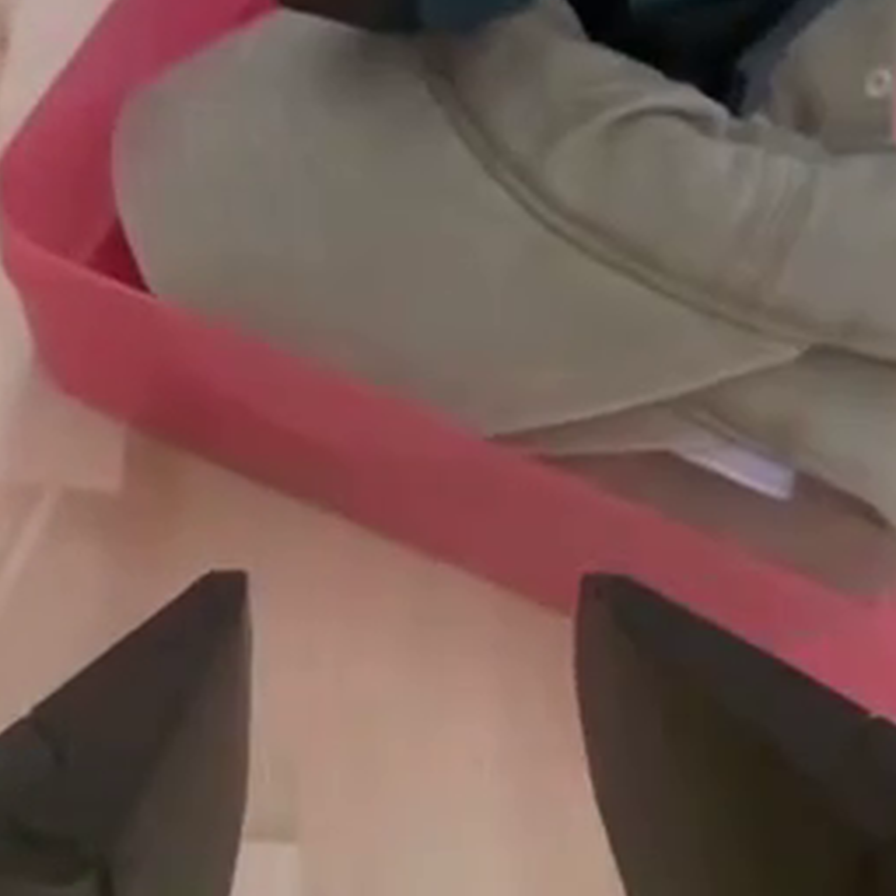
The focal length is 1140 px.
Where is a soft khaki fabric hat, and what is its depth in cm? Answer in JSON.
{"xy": [470, 211], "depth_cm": 23.0}
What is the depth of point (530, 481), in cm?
23.2
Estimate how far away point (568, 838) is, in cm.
26.4
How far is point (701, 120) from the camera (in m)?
0.209
